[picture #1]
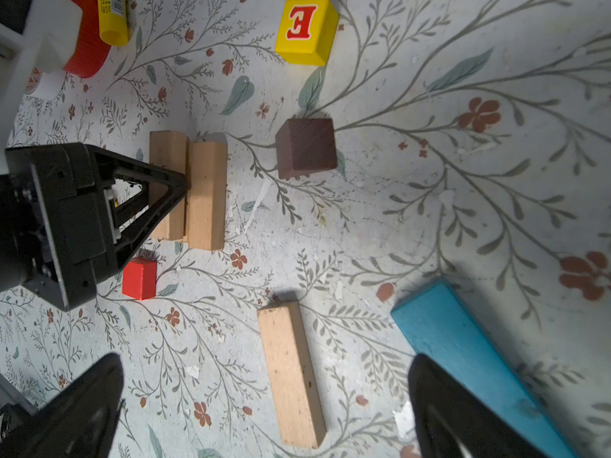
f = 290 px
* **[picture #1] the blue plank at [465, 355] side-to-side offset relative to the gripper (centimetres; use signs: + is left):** -8.9
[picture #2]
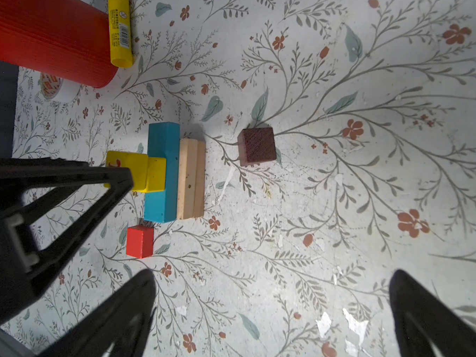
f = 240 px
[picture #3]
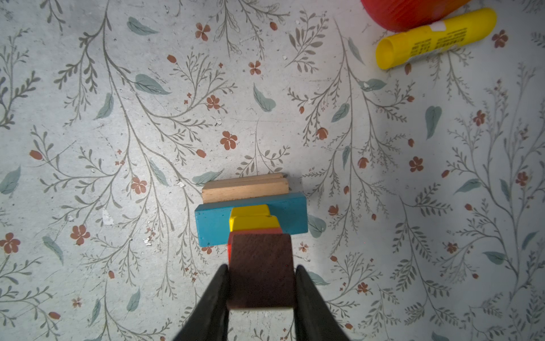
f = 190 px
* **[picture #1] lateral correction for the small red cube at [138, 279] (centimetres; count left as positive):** 10.9
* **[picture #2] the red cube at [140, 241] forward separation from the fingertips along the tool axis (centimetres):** 14.1
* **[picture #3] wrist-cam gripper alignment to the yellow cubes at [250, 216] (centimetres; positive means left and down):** 0.7, 0.0
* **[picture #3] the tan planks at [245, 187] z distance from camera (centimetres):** 16.5
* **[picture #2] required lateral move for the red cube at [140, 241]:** left
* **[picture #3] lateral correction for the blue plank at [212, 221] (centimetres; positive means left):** 3.8
